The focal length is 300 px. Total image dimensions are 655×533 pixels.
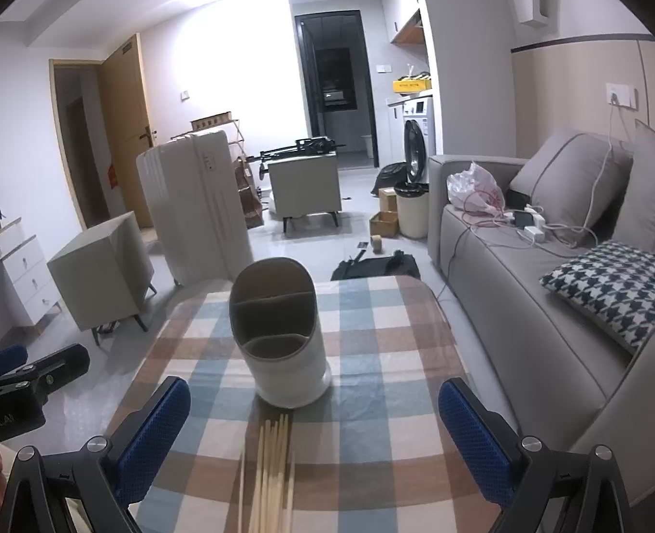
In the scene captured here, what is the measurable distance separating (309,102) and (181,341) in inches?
113.30

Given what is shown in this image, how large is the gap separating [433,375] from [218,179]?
3.296 ft

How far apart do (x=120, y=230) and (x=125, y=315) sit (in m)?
0.370

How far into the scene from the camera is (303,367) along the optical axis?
1.147 feet

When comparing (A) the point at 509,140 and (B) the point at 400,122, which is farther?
(B) the point at 400,122

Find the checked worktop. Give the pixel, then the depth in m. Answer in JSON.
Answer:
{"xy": [371, 446], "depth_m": 0.317}

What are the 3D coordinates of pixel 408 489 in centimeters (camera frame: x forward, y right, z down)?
(25.7, 9.6, 24.7)

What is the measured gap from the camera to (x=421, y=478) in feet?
0.878

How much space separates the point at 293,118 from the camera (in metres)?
2.671

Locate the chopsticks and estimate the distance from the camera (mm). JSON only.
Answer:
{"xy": [267, 495], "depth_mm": 264}

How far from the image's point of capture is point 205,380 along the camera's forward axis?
1.444 ft

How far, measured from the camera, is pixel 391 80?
2908 millimetres

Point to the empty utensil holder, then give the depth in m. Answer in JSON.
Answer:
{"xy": [282, 340], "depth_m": 0.355}

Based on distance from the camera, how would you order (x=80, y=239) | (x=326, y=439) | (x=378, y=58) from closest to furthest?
1. (x=326, y=439)
2. (x=80, y=239)
3. (x=378, y=58)

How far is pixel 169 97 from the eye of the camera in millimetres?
2449

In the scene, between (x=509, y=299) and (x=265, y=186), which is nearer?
(x=509, y=299)

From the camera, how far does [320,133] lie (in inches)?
130.86

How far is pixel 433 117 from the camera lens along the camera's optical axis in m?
1.582

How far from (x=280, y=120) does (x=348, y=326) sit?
8.821 ft

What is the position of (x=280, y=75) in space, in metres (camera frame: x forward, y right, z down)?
(2.457, -0.428, -1.880)
